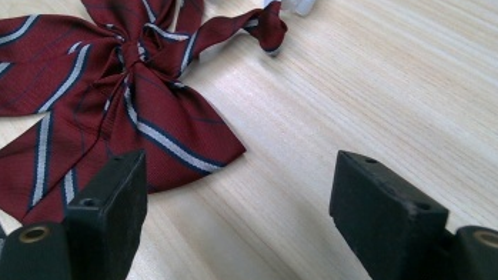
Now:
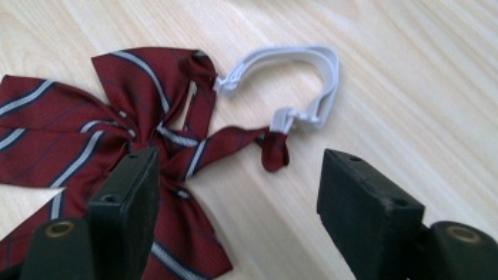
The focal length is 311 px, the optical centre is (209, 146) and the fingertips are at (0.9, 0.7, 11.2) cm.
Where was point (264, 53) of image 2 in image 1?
out of view
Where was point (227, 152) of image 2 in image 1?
[220, 38]
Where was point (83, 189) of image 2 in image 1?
[74, 101]
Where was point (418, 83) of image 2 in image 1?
out of view
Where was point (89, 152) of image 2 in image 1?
[78, 69]
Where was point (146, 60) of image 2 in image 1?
out of view
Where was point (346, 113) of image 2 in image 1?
out of view
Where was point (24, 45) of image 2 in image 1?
out of view
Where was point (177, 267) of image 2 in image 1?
[184, 155]
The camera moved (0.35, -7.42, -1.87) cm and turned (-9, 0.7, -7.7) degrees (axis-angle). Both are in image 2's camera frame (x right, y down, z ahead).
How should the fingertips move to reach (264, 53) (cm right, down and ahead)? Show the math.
In image 1: out of view, so can't triangulate
Depth ≈ 16.2 cm
Right of the camera = (x - centre x) × depth / focal length = (264 - 209) × 16.2 / 311 = 2.9 cm
Down from the camera = (y - centre y) × depth / focal length = (53 - 146) × 16.2 / 311 = -4.8 cm
Offset = (right, down, depth) - fingertips = (2.9, -4.8, 16.2) - (0.9, 0.7, 11.2) = (2.0, -5.5, 5.0) cm
Between the fingers? no
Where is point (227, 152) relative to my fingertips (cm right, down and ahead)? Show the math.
In image 1: (220, 38)
Lens distortion: small
With the camera's turn undone = (220, 38) rotated by (9, -0.7, 7.7) degrees = (236, -18)
Parallax in y = -18 - 152 = -170 px
Pixels from centre = -18 - 146 = -164 px
Depth = (focal length × move down - pixels from centre × move ahead) / parallax = (311 × (-7.42) - (-164) × (-1.87)) / (-170) = (-2307.62 - 306.68) / (-170) = -2614.3 / (-170) = 15.4 cm
Right of the camera = (x - centre x) × depth / focal length = (227 - 209) × 15.4 / 311 = 0.9 cm
Down from the camera = (y - centre y) × depth / focal length = (152 - 146) × 15.4 / 311 = 0.3 cm
Offset = (right, down, depth) - fingertips = (0.9, 0.3, 15.4) - (0.9, 0.7, 11.2) = (0.0, -0.4, 4.2) cm
Between the fingers? no
